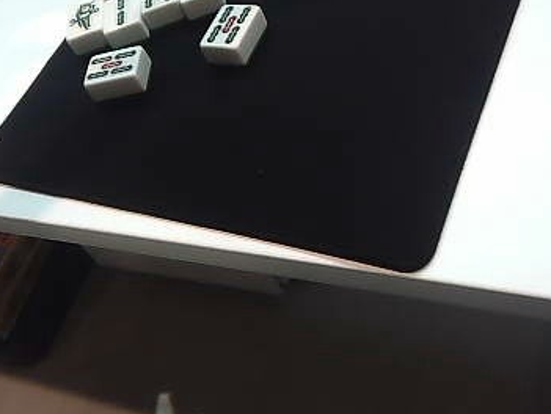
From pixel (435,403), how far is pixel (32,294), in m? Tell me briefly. 0.76 meters or so.
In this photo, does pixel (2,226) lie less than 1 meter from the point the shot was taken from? yep
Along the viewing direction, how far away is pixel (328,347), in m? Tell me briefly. The camera is 1.22 meters from pixel (328,347).
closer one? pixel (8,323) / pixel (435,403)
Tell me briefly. Pixel (435,403) is closer.
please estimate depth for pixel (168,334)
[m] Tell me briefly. 1.34 meters.
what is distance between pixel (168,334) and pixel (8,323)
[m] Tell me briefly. They're about 0.30 meters apart.
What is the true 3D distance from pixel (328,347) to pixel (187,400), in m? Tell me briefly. I'd say 0.26 meters.
